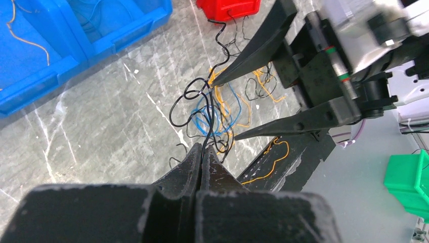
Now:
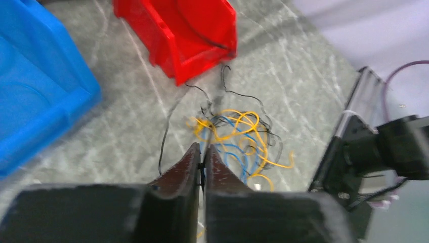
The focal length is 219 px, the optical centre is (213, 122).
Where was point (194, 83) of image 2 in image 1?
[224, 26]
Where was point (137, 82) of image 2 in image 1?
[186, 17]
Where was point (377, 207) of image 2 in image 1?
[340, 145]
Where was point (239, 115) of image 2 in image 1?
hidden
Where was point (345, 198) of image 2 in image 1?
[317, 131]
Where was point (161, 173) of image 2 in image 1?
[196, 80]
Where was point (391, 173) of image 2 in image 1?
[356, 127]
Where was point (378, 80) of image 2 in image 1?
hidden
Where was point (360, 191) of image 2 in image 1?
[330, 132]
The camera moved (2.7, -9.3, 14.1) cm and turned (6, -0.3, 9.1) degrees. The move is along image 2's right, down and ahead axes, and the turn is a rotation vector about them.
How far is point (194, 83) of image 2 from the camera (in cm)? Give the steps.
Same point in image 1: (224, 26)
Lens distortion: small
With the camera's turn undone = (224, 26) rotated by (-6, 0.3, -9.1) degrees = (212, 52)
Parallax in y = 52 - 83 = -31 px
Pixels from centre = 52 - 122 = -70 px
Depth = (focal length · move down - pixels from centre · move ahead) / parallax = (219 · (-9.3) - (-70) · 14.1) / (-31) = (-2036.7 - (-987)) / (-31) = -1049.7 / (-31) = 33.9 cm
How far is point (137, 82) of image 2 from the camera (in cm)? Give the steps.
Same point in image 1: (186, 17)
Lens distortion: small
With the camera's turn undone = (186, 17) rotated by (-6, 0.3, -9.1) degrees = (174, 49)
Parallax in x = 174 - 137 = 37 px
Pixels from centre = 174 - 213 = -39 px
Depth = (focal length · move right - pixels from centre · move ahead) / parallax = (219 · 2.7 - (-39) · 14.1) / 37 = (591.3 - (-549.9)) / 37 = 1141.2 / 37 = 30.8 cm
